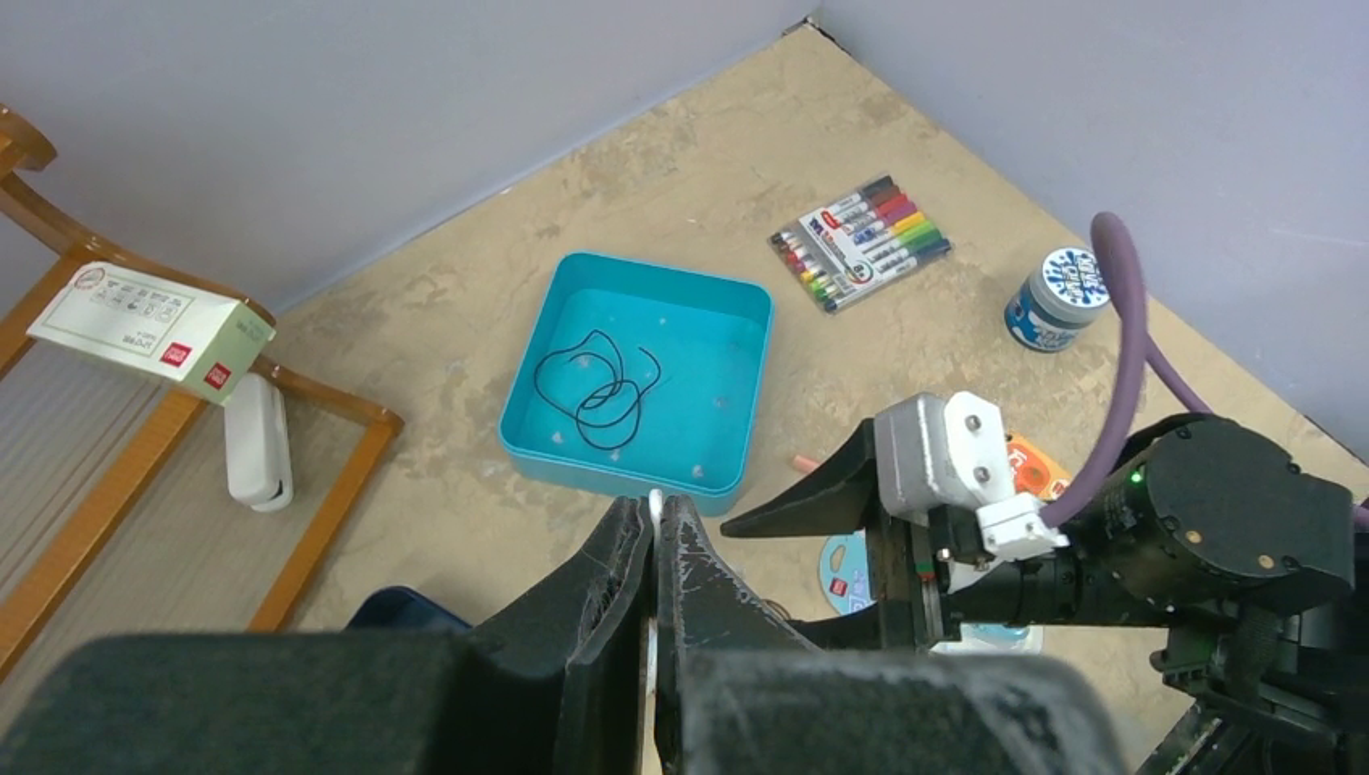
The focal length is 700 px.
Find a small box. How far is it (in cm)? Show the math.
Pixel: (126, 315)
Opposite edges: (62, 292), (252, 360)
Apparent size = √((252 - 62)² + (360 - 292)²) = 202 px
Physical size ≈ 11.6 cm
Distance from the camera = focal length × physical size / apparent size = 700 × 11.6 / 202 = 40.2 cm
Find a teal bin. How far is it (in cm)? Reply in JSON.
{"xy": [691, 315], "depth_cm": 61.9}
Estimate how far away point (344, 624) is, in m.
0.496
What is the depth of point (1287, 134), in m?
0.519
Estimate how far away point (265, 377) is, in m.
0.533
